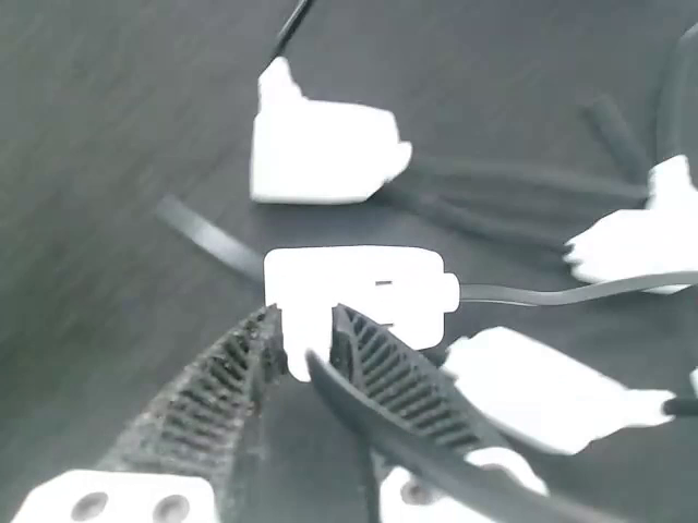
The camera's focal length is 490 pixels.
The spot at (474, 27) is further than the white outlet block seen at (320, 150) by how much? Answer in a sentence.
Seen from the camera, the spot at (474, 27) lies further off than the white outlet block seen at (320, 150) by about 60 mm.
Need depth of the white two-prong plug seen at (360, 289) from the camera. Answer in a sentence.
The z-distance from the camera to the white two-prong plug seen at (360, 289) is 144 mm.
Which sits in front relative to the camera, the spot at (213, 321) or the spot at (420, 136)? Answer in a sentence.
Of the spot at (213, 321) and the spot at (420, 136), nearest the camera position is the spot at (213, 321).
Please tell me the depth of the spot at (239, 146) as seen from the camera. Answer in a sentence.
Along the camera's viewing axis, the spot at (239, 146) is 210 mm out.
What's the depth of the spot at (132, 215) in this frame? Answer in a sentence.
From the lens, the spot at (132, 215) is about 194 mm away.
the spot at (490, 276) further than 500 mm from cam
no
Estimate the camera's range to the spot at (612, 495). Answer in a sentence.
The camera is separated from the spot at (612, 495) by 197 mm.
